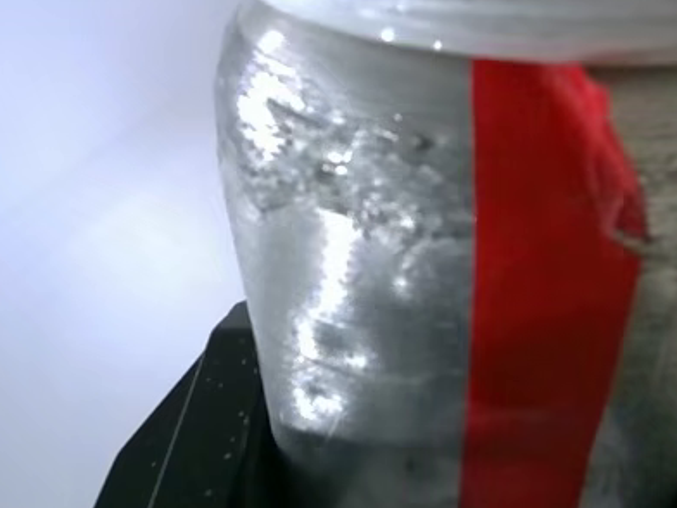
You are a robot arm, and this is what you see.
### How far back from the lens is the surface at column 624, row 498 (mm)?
The camera is 58 millimeters from the surface at column 624, row 498.

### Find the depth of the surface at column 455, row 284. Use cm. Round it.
Approximately 5 centimeters.

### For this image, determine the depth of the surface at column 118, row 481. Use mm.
It's roughly 63 millimeters from the lens.

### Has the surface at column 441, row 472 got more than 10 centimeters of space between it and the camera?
no

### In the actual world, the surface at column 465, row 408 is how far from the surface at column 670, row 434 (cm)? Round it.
~2 centimeters

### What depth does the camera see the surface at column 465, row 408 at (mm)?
54 millimeters from the camera.

